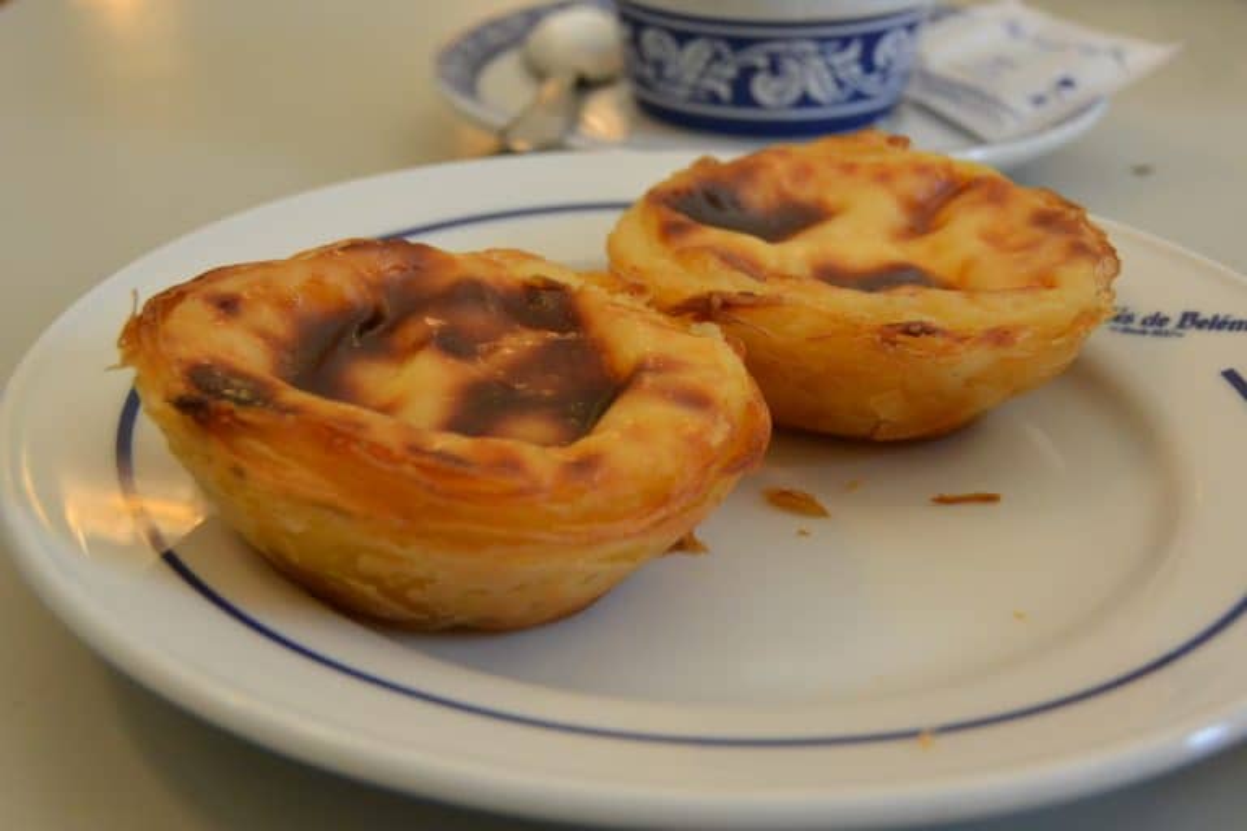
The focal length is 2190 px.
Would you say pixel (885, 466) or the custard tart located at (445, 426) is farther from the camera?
pixel (885, 466)
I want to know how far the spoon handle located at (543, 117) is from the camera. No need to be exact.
about 42 cm
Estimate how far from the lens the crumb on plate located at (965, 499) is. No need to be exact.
about 30 cm
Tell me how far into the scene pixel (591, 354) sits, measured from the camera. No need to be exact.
about 28 cm
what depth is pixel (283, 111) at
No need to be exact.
about 47 cm
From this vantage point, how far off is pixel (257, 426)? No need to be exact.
about 25 cm
